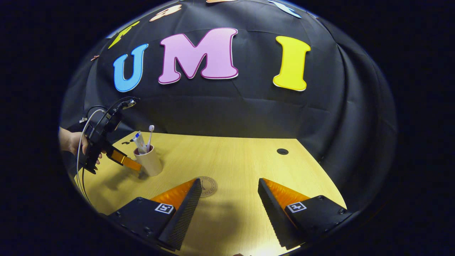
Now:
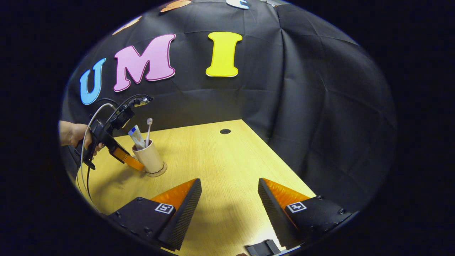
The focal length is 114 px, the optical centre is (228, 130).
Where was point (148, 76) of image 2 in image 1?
[204, 73]
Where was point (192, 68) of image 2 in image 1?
[257, 72]
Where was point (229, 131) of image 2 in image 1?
[287, 151]
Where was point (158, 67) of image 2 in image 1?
[217, 64]
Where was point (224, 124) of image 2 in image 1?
[280, 142]
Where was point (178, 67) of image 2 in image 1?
[241, 68]
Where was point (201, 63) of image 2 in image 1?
[267, 68]
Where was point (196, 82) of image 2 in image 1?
[260, 90]
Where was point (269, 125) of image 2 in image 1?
[322, 150]
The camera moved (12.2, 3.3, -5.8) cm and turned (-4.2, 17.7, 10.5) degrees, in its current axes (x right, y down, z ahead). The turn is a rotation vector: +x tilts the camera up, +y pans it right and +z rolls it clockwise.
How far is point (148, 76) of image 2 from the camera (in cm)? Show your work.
Match in image 1: (204, 73)
Lens distortion: too large to triangulate
Depth ≈ 39.8 cm
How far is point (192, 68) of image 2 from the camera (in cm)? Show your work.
Match in image 1: (257, 72)
Lens distortion: too large to triangulate
Depth ≈ 45.8 cm
